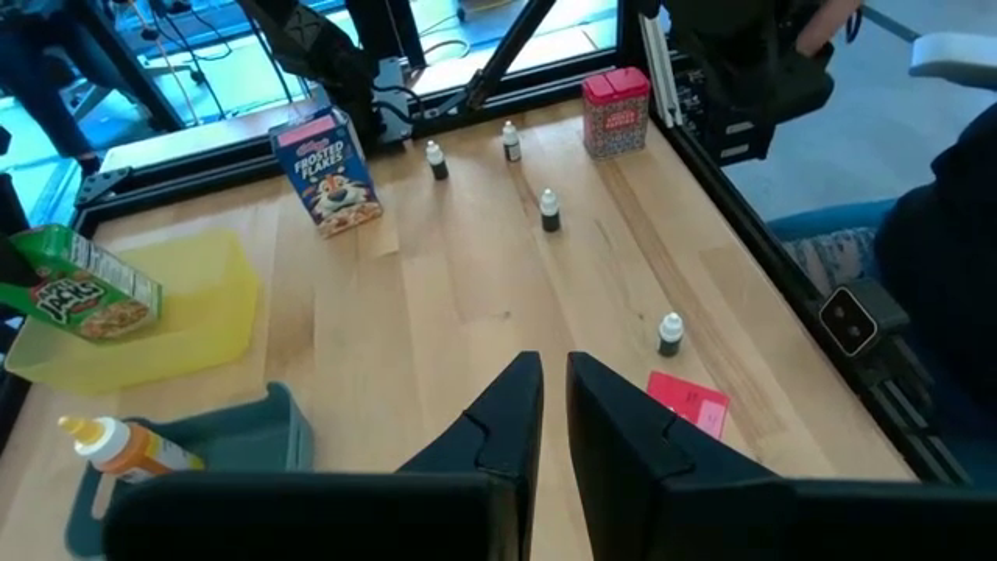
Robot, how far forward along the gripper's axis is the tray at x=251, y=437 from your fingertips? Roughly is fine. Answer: 10 inches
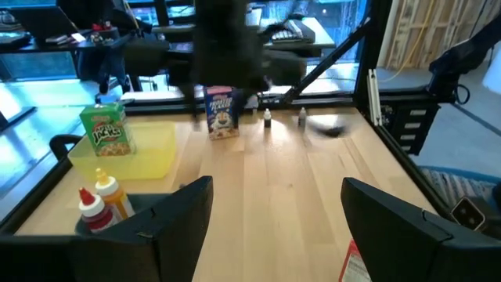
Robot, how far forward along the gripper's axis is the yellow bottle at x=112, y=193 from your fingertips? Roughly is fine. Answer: 9 inches
